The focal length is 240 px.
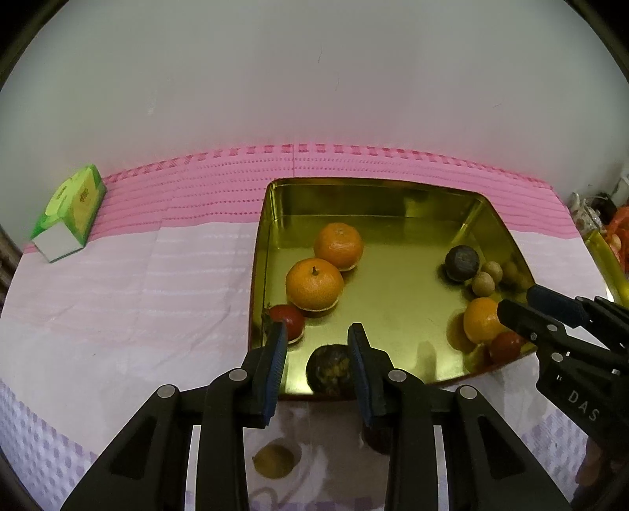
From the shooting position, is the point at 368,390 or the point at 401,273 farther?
the point at 401,273

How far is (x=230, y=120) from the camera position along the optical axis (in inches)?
11.27

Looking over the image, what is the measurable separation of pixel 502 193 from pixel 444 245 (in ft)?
0.707

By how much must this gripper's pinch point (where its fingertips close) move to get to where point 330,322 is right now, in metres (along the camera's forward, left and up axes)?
(0.053, -0.012, -0.009)

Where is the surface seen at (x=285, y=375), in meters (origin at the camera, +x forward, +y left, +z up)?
(0.158, 0.021, -0.078)

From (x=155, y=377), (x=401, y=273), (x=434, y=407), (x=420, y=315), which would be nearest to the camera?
(x=434, y=407)

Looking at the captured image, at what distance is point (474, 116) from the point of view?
27.5 cm

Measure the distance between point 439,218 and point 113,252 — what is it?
386 millimetres

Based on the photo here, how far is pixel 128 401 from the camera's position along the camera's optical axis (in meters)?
0.129

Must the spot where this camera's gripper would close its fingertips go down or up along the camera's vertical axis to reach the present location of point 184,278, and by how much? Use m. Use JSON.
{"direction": "up", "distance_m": 0.024}

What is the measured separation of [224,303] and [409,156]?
1.086 ft

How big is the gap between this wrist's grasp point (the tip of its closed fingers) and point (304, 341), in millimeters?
49

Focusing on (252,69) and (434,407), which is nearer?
(434,407)

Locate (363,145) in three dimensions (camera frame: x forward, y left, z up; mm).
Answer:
(333, -75, 184)

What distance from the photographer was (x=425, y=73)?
0.232 m

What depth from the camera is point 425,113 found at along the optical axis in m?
0.285

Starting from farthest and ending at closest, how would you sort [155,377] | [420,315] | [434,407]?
[420,315] > [155,377] > [434,407]

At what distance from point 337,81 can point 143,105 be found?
28.6cm

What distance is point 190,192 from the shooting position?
0.879ft

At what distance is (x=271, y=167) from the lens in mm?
295

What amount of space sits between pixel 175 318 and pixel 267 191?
0.134 metres

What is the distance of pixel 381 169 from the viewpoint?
307 millimetres

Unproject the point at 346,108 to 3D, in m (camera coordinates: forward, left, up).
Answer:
(0.286, -0.044, 0.221)

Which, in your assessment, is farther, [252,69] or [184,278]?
[252,69]

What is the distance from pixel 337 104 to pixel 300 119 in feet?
0.188

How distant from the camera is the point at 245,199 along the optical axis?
0.260 meters

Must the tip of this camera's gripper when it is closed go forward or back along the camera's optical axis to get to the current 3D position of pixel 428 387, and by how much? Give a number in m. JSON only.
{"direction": "back", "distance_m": 0.060}
